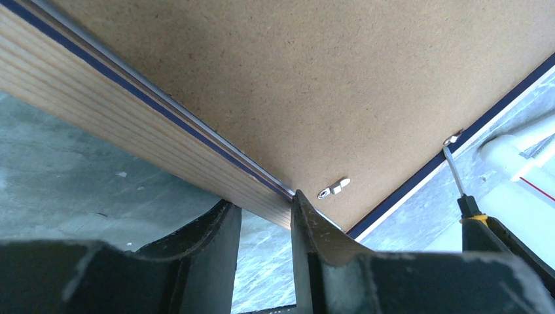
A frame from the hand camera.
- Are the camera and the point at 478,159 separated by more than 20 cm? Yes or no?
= Yes
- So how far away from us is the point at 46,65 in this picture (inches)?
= 2.6
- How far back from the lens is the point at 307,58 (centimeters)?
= 10.4
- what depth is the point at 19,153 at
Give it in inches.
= 3.2
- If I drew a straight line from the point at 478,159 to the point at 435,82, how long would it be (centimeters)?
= 29.8
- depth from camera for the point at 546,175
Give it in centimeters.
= 30.3
